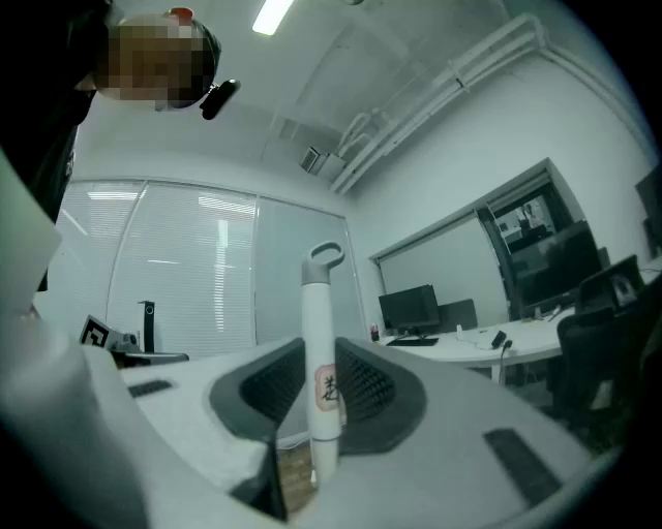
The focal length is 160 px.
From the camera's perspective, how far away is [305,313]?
0.101 m

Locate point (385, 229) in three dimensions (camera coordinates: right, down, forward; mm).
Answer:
(712, -425, 1804)

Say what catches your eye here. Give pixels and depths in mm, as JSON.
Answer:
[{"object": "upright white broom handle", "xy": [322, 340], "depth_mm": 97}]

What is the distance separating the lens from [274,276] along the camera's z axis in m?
1.309

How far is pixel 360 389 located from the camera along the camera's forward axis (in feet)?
0.240

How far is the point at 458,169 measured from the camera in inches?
41.69

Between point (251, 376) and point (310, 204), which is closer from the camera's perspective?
point (251, 376)

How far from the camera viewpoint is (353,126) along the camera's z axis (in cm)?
152.6

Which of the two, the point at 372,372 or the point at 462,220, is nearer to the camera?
the point at 372,372

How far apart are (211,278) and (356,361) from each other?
130.6 centimetres

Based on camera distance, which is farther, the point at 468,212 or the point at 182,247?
the point at 468,212

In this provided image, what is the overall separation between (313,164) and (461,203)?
5.834ft

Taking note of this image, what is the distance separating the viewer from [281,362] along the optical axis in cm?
8.2

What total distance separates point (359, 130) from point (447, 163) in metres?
1.043

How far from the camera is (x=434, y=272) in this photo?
1397 millimetres

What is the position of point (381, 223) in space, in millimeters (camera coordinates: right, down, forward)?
(682, -516, 1858)

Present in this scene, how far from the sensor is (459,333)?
3.099ft

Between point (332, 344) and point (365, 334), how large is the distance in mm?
1731
